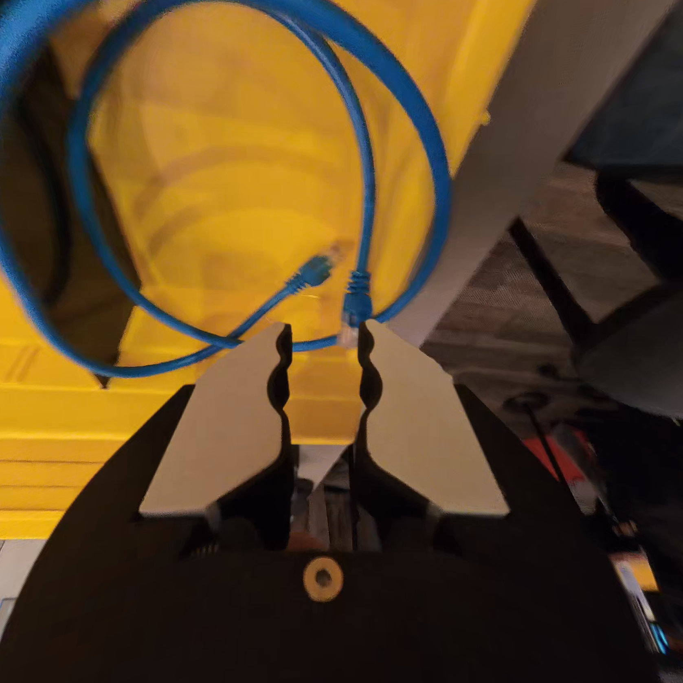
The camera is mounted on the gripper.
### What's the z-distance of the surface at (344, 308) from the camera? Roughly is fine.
approximately 16 centimeters

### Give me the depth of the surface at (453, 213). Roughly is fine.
approximately 19 centimeters

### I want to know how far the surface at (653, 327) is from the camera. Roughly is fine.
approximately 16 centimeters

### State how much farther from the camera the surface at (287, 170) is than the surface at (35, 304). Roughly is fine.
approximately 5 centimeters

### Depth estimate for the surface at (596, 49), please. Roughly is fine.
approximately 14 centimeters

